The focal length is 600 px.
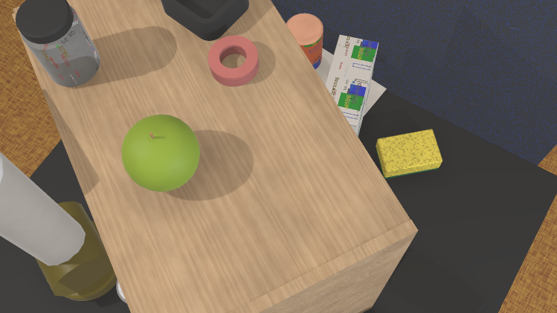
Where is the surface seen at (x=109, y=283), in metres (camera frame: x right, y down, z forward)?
(-0.299, 0.225, 1.061)

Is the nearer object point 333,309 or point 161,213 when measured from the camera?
point 161,213

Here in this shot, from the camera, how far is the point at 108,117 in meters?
0.697

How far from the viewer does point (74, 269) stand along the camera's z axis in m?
0.951

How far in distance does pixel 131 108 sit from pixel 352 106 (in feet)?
1.310

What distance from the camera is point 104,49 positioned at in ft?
2.413

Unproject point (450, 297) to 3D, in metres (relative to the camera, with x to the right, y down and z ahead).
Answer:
(0.296, 0.242, 1.054)

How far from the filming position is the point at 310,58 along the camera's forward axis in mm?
1200

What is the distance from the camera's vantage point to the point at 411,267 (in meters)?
1.077

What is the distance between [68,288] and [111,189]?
0.417m

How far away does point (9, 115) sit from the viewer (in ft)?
6.853

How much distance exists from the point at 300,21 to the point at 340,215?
0.621 metres

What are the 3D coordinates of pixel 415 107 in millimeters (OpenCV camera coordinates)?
(272, -98, 1213)

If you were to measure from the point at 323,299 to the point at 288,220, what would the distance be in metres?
0.137

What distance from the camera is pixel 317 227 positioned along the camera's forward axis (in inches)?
25.01

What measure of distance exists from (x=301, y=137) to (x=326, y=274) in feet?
0.514

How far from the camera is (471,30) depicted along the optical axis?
1369mm

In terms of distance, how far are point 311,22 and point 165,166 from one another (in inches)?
25.75

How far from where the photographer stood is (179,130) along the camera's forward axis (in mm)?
612
